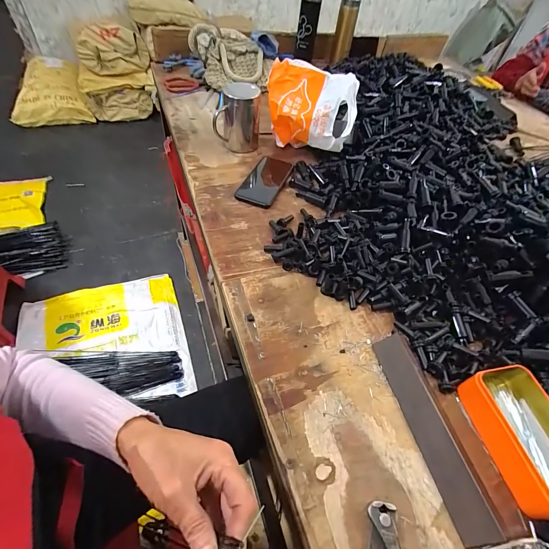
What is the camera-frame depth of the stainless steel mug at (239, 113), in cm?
69.4
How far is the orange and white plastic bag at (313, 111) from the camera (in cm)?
68.6
